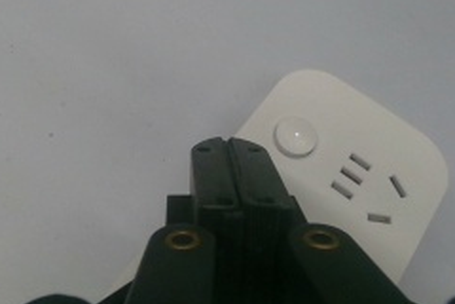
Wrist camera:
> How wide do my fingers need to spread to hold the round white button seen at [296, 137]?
0.014 metres
